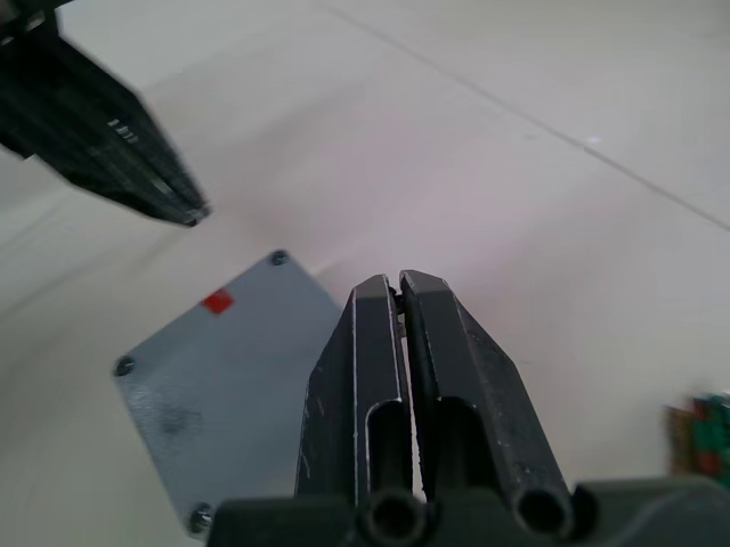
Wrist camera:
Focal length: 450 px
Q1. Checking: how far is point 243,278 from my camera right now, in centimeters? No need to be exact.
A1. 16 cm

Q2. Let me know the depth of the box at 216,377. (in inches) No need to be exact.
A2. 5 in

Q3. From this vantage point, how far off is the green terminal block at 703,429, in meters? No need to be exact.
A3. 0.16 m

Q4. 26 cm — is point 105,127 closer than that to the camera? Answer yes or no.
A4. yes

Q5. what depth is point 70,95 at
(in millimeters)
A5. 126 mm

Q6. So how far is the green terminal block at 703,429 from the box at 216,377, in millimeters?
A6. 172 mm

